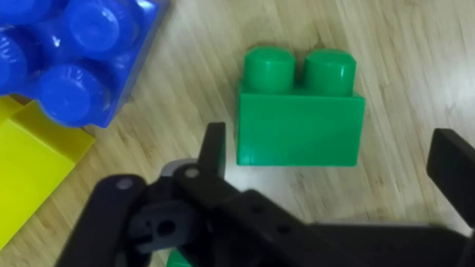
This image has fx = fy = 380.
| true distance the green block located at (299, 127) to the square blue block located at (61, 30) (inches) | 4 |
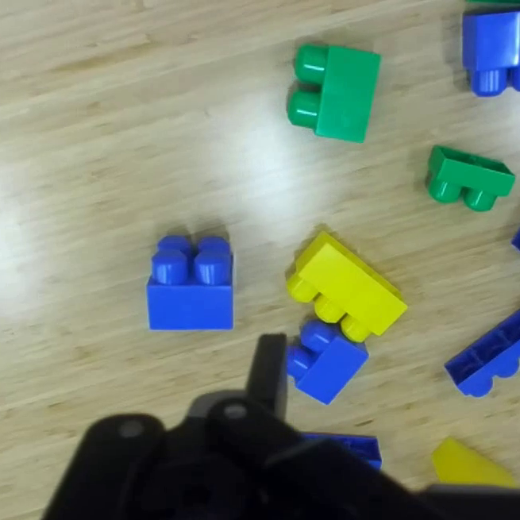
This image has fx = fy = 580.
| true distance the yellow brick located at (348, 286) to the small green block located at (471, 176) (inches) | 5 |
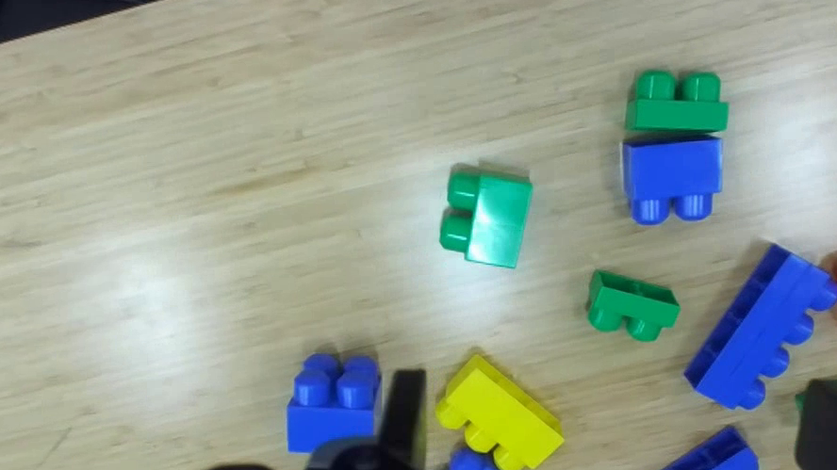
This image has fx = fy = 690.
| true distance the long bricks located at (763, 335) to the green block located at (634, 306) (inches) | 4 |
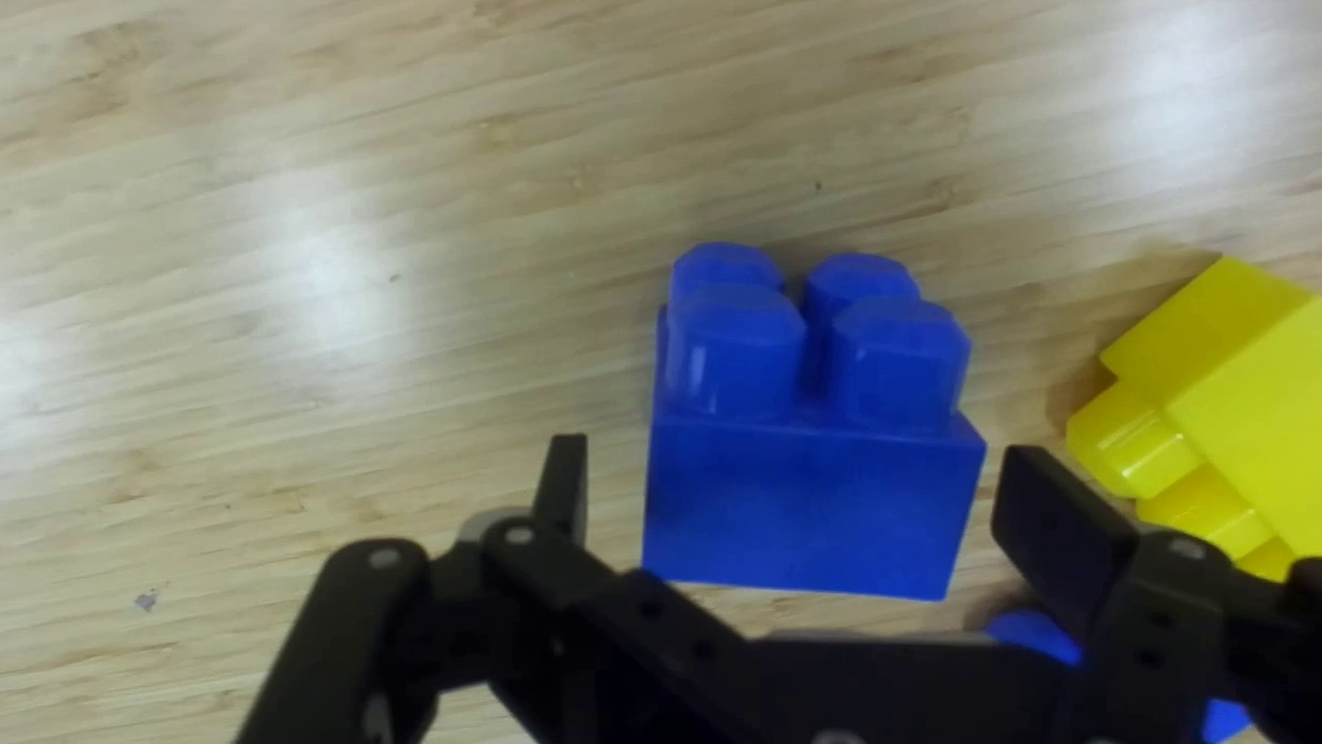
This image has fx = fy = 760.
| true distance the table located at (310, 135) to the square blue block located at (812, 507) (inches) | 6 |
